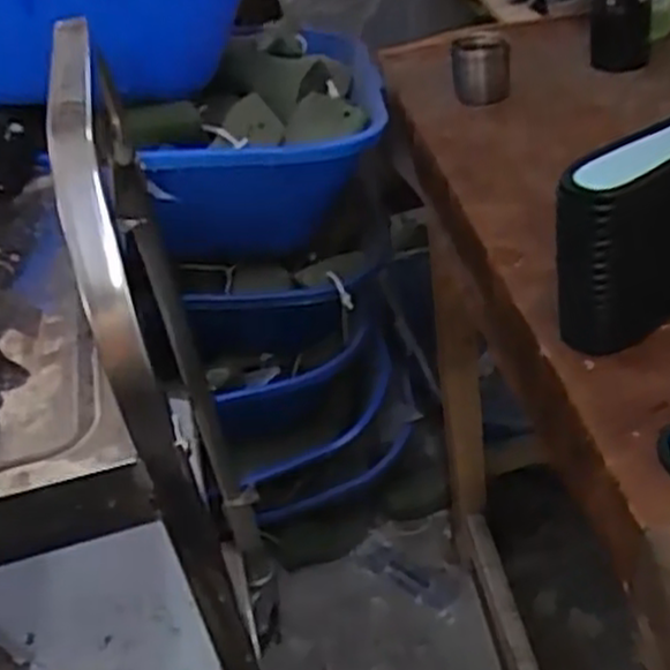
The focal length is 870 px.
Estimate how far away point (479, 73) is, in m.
0.899
